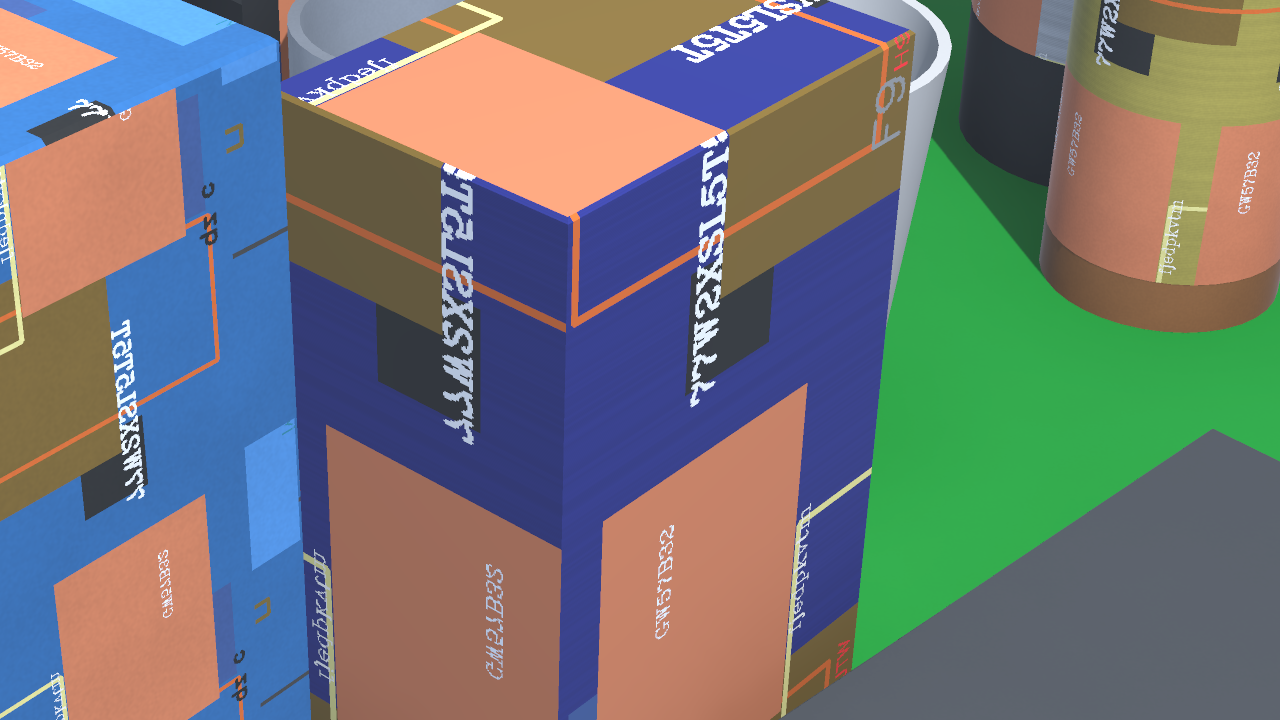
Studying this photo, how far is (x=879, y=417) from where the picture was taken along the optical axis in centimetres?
64.3

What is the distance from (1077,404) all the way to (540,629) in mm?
240

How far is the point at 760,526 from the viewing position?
0.49m

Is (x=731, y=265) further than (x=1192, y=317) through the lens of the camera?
No

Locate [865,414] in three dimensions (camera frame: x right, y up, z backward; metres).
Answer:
(0.046, -0.011, -0.513)

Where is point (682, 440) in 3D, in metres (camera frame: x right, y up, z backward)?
(0.008, -0.015, -0.459)

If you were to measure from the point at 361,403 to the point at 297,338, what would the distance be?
1.8 centimetres

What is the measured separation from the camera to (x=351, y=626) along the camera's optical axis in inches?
19.39

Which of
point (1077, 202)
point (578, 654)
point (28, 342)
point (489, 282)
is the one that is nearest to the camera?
point (28, 342)

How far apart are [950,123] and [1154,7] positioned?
0.15 m

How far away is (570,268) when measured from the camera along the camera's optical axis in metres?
0.41

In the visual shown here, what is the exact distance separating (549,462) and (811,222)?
72 mm

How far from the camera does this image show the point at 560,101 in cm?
44.1

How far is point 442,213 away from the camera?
1.393ft

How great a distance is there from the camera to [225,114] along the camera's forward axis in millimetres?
329

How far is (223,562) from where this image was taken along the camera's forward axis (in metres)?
0.36

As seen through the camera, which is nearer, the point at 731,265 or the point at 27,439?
the point at 27,439

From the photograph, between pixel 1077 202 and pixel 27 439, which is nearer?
pixel 27 439

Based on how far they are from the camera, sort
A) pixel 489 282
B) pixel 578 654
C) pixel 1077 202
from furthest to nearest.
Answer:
1. pixel 1077 202
2. pixel 578 654
3. pixel 489 282

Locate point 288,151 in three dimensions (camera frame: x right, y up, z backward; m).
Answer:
(-0.062, 0.037, -0.445)

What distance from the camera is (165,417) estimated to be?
0.34 meters

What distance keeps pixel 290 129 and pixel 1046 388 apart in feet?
0.91

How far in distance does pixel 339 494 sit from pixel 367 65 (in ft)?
0.27
